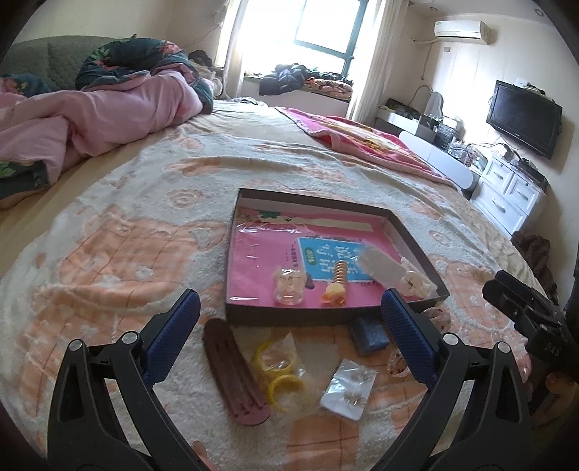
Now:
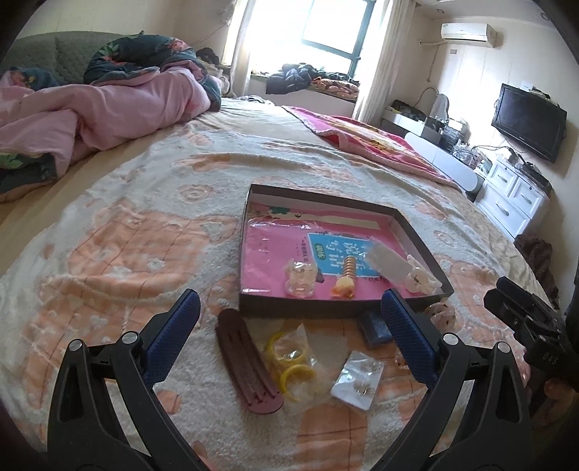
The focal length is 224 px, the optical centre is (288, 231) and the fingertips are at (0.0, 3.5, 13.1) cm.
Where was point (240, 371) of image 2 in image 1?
[227, 382]
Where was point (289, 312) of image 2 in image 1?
[277, 320]
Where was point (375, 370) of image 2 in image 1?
[367, 379]
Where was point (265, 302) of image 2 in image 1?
[253, 310]
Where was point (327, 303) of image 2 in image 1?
[316, 311]
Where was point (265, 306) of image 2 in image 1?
[253, 315]
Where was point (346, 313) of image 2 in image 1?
[337, 320]
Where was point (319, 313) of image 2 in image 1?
[308, 321]
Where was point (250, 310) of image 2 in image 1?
[237, 319]
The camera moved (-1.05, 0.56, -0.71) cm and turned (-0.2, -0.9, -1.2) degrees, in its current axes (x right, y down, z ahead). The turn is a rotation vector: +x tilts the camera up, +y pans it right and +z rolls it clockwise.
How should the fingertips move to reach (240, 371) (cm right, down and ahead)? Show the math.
Match in image 1: (227, 382)
Lens distortion: too large to triangulate
Depth by eye ≈ 15.8 cm
Right of the camera ≈ -4.0 cm
Down from the camera ≈ 11.8 cm
From the fingertips = (right, down, depth) - fingertips = (-4.0, 11.8, 15.8) - (0.0, 3.5, 13.1) = (-4.0, 8.3, 2.7) cm
Between the fingers? no
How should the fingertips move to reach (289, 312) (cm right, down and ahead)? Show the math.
Match in image 1: (277, 320)
Lens distortion: too large to triangulate
Depth by eye ≈ 21.5 cm
Right of the camera ≈ 0.0 cm
Down from the camera ≈ 8.2 cm
From the fingertips = (right, down, depth) - fingertips = (0.0, 8.2, 21.5) - (0.0, 3.5, 13.1) = (0.0, 4.7, 8.4) cm
Between the fingers? no
